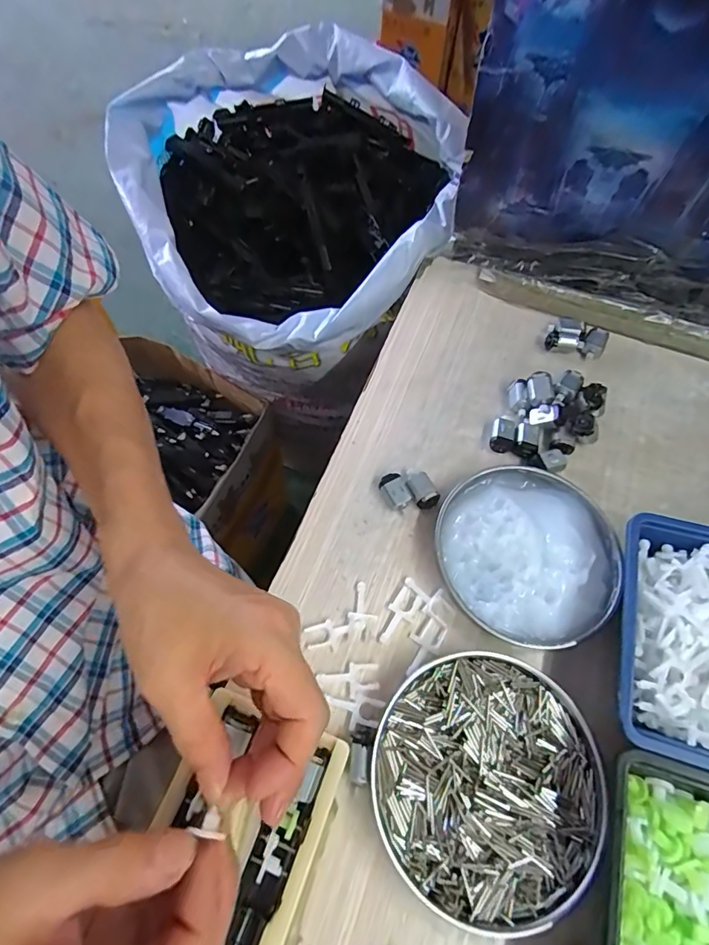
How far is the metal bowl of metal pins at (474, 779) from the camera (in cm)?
28.4
